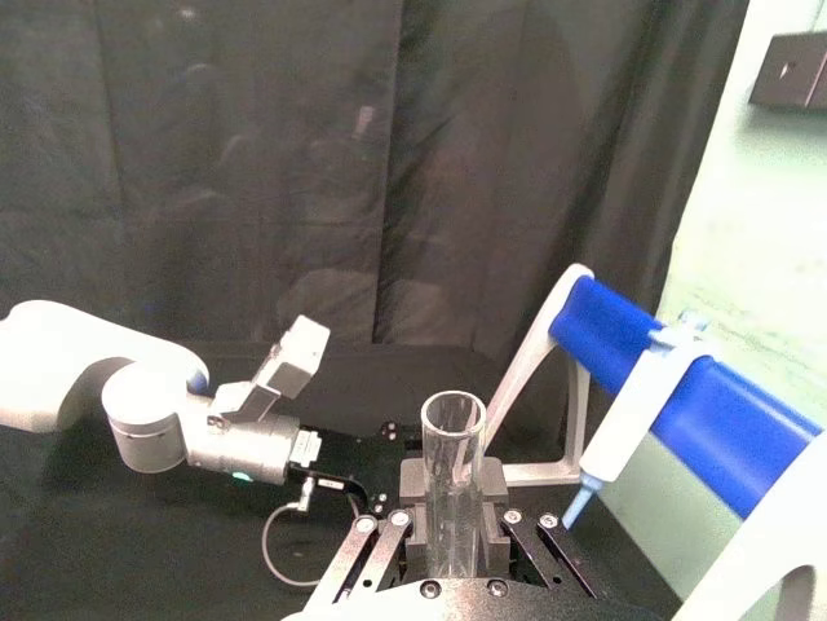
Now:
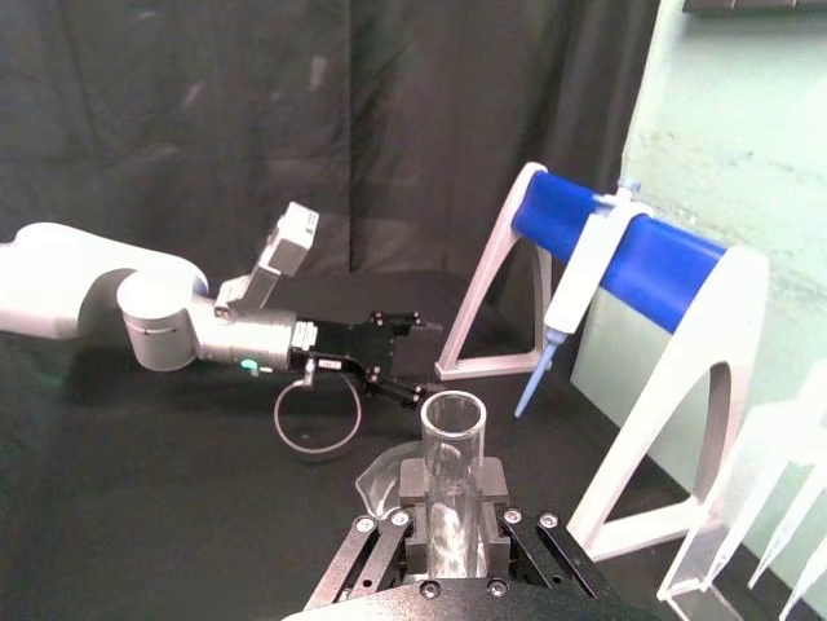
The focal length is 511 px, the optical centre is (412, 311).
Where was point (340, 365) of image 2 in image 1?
[342, 486]
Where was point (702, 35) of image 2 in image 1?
[770, 129]
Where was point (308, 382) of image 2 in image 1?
[303, 506]
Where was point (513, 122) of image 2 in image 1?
[557, 202]
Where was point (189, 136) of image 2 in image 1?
[218, 198]
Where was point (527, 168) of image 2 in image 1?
[571, 271]
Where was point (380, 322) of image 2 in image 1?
[392, 436]
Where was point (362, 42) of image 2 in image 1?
[404, 113]
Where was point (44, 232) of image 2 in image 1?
[39, 310]
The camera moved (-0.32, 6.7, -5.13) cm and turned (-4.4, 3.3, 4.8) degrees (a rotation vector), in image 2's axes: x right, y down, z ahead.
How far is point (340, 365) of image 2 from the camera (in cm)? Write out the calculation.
Match in image 1: (342, 486)
Lens distortion: small
Without the rotation = (342, 486) rotated by (4.4, -3.3, -4.8) degrees = (327, 451)
Parallax in y = 451 - 365 = 86 px
Pixels from centre = 451 - 311 = 140 px
Depth = (focal length · move down - pixels from centre · move ahead) / parallax = (511 · 6.7 - 140 · (-5.13)) / 86 = (3423.7 - (-718.2)) / 86 = 4141.9 / 86 = 48.2 cm
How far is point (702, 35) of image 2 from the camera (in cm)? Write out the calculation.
Match in image 1: (770, 129)
Lens distortion: small
Without the rotation = (770, 129) rotated by (4.4, -3.3, -4.8) degrees = (721, 63)
Parallax in y = 63 - 35 = 28 px
Pixels from centre = 63 - 311 = -248 px
Depth = (focal length · move down - pixels from centre · move ahead) / parallax = (511 · 6.7 - (-248) · (-5.13)) / 28 = (3423.7 - 1272.24) / 28 = 2151.46 / 28 = 76.8 cm
